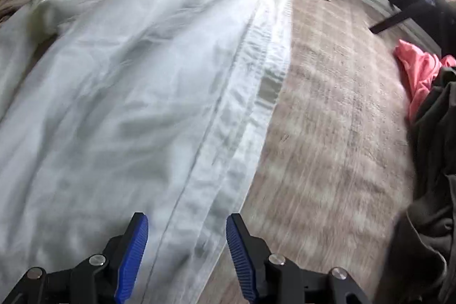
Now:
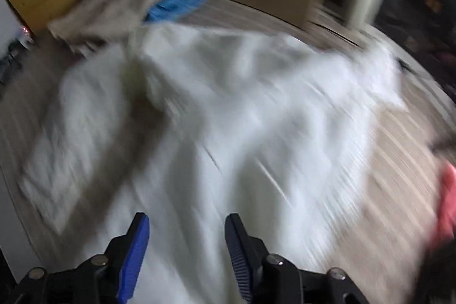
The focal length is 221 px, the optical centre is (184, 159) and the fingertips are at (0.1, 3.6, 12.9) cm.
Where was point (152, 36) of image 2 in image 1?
out of view
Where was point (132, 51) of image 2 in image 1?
[35, 3]
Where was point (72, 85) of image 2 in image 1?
out of view
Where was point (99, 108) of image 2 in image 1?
[8, 58]
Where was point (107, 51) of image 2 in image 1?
[16, 12]
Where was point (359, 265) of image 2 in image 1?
[333, 141]
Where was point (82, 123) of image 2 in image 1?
out of view
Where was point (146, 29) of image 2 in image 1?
out of view
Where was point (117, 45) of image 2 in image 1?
[25, 5]
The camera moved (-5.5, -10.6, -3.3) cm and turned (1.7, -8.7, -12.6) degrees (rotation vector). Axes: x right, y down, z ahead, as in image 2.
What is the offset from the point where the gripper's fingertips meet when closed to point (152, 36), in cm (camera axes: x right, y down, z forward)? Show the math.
In image 1: out of view, so can't triangulate
Estimated depth ≈ 26.0 cm
Right of the camera ≈ -4.3 cm
Down from the camera ≈ -16.4 cm
From the fingertips = (right, down, depth) - fingertips = (-4.3, -16.4, 26.0) - (0.1, 3.6, 12.9) = (-4.4, -20.0, 13.1) cm
Would closing now pinch that exact spot? no
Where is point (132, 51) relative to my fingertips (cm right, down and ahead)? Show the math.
In image 1: (35, 3)
Lens distortion: too large to triangulate
Estimated depth ≈ 25.9 cm
Right of the camera ≈ -6.8 cm
Down from the camera ≈ -14.3 cm
From the fingertips = (right, down, depth) - fingertips = (-6.8, -14.3, 25.9) - (0.1, 3.6, 12.9) = (-6.9, -17.9, 13.0) cm
Would closing now pinch that exact spot? no
